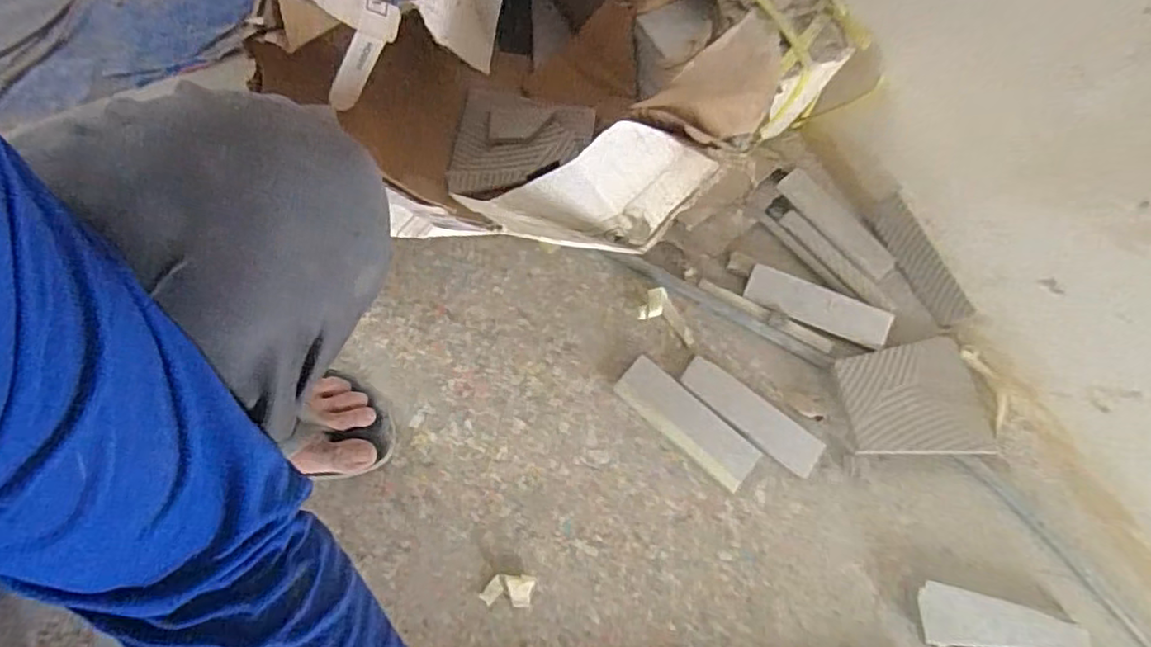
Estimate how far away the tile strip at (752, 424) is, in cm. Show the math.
Opposite edges: (686, 369), (817, 464)
Real size ≈ 16.1 cm
Apparent size = sqrt((817 - 686)^2 + (464 - 369)^2) = 162 px
Focal length ≈ 650 px
Depth = focal length * real size / apparent size = 650 * 16.1 / 162 = 64.6 cm
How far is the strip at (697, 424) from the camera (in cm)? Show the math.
Opposite edges: (626, 372), (748, 475)
Real size ≈ 16.0 cm
Apparent size = sqrt((748 - 626)^2 + (475 - 372)^2) = 160 px
Depth = focal length * real size / apparent size = 650 * 16.0 / 160 = 65.0 cm
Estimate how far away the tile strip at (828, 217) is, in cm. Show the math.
Opposite edges: (785, 176), (892, 272)
Real size ≈ 16.2 cm
Apparent size = sqrt((892 - 785)^2 + (272 - 176)^2) = 144 px
Depth = focal length * real size / apparent size = 650 * 16.2 / 144 = 73.1 cm
